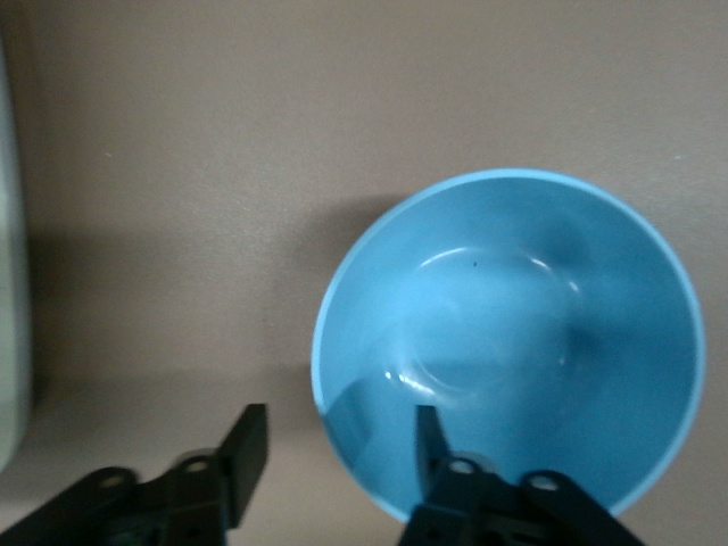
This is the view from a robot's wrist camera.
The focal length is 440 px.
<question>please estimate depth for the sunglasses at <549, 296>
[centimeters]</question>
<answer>Not in frame</answer>
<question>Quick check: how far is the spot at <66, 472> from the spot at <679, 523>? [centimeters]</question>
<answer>30.0 centimeters</answer>
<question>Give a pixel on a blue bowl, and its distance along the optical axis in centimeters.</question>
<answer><512, 342>, 20.1 centimeters</answer>
